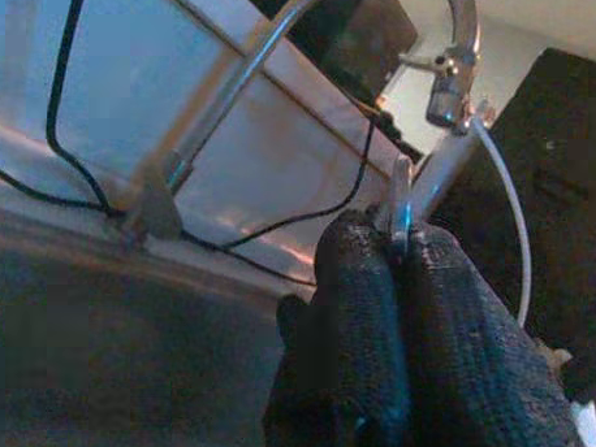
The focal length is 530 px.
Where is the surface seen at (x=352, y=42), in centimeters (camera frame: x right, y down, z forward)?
(6.6, -21.9, 62.6)

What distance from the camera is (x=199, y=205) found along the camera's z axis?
556mm

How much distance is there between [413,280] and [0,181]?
404 millimetres

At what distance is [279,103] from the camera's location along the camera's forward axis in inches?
21.08

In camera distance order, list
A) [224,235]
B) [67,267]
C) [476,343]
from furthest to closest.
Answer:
[224,235] > [67,267] > [476,343]

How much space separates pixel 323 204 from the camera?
2.189ft

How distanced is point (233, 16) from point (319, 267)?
0.415 m

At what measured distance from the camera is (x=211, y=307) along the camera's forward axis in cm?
50.3

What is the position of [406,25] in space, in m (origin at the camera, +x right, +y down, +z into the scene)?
(0.145, -0.264, 0.681)

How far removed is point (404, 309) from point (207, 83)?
45.0 centimetres

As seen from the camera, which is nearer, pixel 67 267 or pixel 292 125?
pixel 67 267

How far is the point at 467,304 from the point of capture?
6.8cm

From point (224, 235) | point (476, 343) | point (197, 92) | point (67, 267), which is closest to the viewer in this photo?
point (476, 343)

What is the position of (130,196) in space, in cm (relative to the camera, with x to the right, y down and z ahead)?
(-14.8, -2.4, 48.6)

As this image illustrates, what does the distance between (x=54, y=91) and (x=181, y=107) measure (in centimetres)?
15.5

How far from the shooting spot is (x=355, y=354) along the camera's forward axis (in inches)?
2.40

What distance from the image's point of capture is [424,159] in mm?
702

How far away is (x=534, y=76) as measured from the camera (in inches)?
24.53

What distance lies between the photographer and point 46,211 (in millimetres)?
416

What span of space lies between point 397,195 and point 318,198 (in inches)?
22.19

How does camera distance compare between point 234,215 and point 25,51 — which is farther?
point 234,215

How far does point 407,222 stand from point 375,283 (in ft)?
0.068

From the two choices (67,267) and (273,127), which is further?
(273,127)
